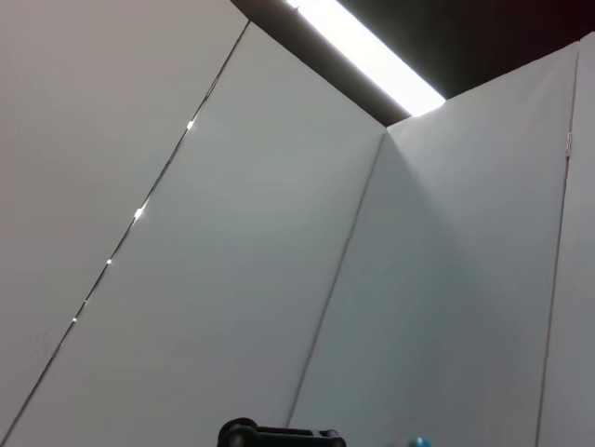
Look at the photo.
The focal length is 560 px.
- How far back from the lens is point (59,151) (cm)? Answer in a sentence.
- The z-distance from the camera to point (59,151) is 80.8 cm.
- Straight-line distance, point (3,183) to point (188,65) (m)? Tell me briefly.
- Straight-line distance, point (3,183) to point (188,65): 0.364 m.
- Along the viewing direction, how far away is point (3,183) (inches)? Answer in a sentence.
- From the viewpoint of this photo, point (3,183) is 29.7 in away.
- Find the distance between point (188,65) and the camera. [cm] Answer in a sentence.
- From the lens, point (188,65) is about 96.5 cm away.
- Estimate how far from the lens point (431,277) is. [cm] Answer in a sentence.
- The camera is separated from point (431,277) by 83.5 cm.
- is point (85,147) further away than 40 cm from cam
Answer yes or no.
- Yes
